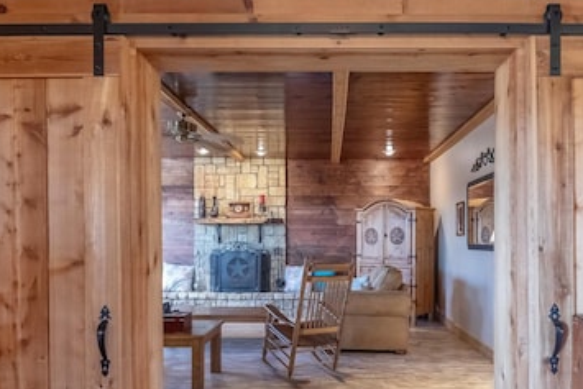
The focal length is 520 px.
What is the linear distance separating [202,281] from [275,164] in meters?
2.11

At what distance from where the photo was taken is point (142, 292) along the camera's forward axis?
6.55ft

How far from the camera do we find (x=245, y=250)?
7900 millimetres

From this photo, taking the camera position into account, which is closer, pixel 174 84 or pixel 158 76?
pixel 158 76

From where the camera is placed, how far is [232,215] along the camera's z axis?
8030mm

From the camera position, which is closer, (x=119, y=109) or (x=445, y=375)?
(x=119, y=109)

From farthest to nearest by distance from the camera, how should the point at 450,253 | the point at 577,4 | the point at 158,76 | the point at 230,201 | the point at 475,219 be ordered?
1. the point at 230,201
2. the point at 450,253
3. the point at 475,219
4. the point at 158,76
5. the point at 577,4

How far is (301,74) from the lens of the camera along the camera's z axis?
12.6ft

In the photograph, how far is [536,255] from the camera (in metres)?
1.83

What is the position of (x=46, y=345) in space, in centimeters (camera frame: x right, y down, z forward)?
(-89, 56, 195)

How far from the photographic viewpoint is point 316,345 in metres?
4.38

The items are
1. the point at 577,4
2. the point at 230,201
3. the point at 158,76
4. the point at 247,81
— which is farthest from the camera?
the point at 230,201

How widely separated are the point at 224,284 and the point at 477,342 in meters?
3.99

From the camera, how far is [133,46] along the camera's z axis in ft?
6.59

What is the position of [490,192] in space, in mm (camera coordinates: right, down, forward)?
(1906, -13, 4792)

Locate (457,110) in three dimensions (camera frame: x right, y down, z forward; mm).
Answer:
(1616, -807, 4924)

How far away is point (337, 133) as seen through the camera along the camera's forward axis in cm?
568

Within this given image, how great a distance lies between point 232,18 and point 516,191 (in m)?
1.26

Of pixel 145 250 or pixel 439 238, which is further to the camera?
pixel 439 238

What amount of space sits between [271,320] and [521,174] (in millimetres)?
3329

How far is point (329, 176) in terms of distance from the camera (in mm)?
7989

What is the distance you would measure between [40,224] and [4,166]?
0.25 meters

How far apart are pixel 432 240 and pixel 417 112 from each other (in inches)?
102
